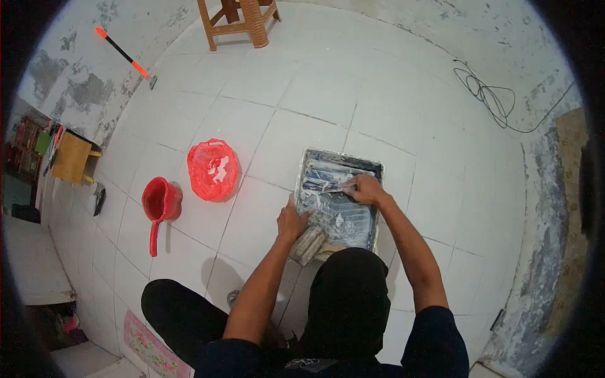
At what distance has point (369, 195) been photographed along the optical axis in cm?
51.3

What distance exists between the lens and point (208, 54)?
0.81 meters

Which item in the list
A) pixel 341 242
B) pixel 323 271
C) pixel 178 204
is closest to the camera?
pixel 323 271

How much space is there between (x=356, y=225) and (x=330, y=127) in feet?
1.23

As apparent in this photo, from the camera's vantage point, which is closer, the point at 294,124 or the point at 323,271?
the point at 323,271

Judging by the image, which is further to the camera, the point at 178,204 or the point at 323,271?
the point at 178,204

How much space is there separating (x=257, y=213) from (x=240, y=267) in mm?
208

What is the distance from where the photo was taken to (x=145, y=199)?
1.789 ft

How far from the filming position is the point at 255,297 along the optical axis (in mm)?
323

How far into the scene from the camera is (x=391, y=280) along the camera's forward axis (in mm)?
595

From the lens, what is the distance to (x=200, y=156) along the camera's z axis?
0.67m

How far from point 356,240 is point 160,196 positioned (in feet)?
2.22

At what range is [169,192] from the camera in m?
0.57

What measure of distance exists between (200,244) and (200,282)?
155 millimetres

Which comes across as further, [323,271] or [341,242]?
[341,242]

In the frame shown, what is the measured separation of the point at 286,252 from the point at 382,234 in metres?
0.36

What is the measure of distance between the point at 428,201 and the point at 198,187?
85.7cm

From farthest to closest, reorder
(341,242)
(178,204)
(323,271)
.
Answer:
(178,204) > (341,242) > (323,271)

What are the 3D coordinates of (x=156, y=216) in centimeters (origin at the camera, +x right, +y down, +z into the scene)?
(-49.3, 9.2, 53.8)

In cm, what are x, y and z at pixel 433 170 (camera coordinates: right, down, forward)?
(56.1, -7.8, 66.3)

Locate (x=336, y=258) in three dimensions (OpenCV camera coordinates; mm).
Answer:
(59, 109, 288)

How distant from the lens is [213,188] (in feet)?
1.95

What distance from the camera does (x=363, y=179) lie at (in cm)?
53.6
